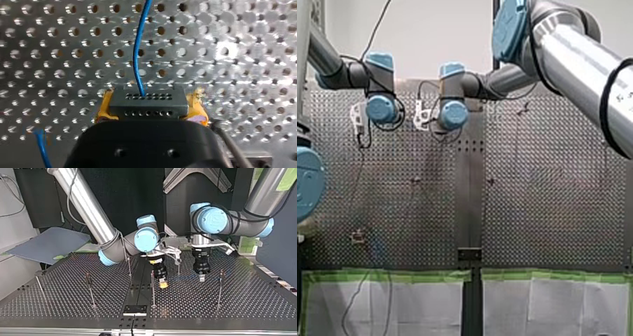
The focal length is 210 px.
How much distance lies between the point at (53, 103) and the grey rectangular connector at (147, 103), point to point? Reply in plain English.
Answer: 5.6 inches or so.
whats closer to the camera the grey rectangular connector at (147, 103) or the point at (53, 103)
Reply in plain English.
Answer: The grey rectangular connector at (147, 103), I think.
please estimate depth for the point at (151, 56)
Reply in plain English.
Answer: It's 8.0 inches away.
